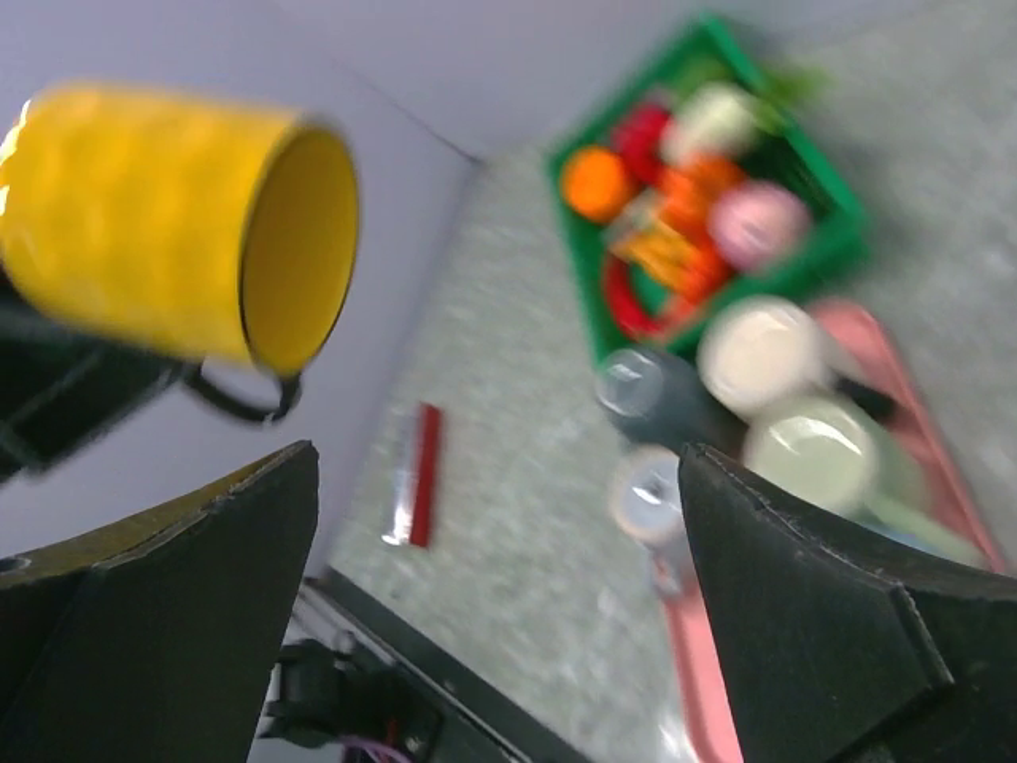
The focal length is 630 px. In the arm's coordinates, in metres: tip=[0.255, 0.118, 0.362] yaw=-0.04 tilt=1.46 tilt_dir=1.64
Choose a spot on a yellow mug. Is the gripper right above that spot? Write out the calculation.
Yellow mug: pixel (178, 226)
Where the gripper would land: (943, 633)
Gap right in the picture ≈ -0.048 m
Gap up in the picture ≈ 0.058 m
Picture right, in the arm's axes = (cos(yaw), sin(yaw)) = (cos(-0.04), sin(-0.04)) = (0.999, -0.040)
Picture up, in the arm's axes = (-sin(yaw), cos(yaw)) = (0.040, 0.999)
Move = gap right · picture right + gap up · picture up = -0.048 · (0.999, -0.040) + 0.058 · (0.040, 0.999) = (-0.046, 0.060) m
Target = tip + move = (0.255, 0.118) + (-0.046, 0.060) = (0.209, 0.178) m
Length of the move = √((-0.046)² + 0.060²) = 0.076 m
Lined up (within 0.02 m)? 0.076 ≥ 0.02, so no
